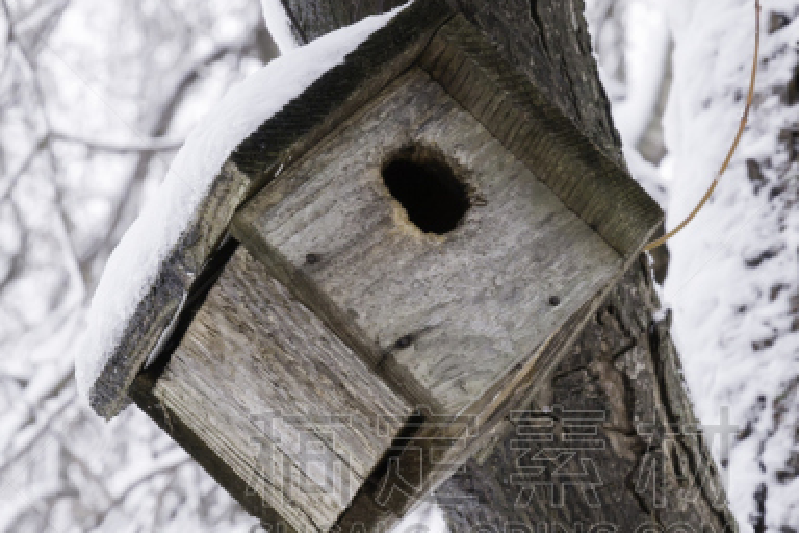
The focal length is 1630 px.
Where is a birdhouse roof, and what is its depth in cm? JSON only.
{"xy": [294, 130], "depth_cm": 77.4}
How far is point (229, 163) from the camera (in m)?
0.77
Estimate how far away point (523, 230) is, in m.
0.83
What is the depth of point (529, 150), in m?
0.82
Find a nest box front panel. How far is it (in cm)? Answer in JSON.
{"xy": [429, 244], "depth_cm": 82.5}
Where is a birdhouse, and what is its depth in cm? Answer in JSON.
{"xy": [361, 275], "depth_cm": 81.0}
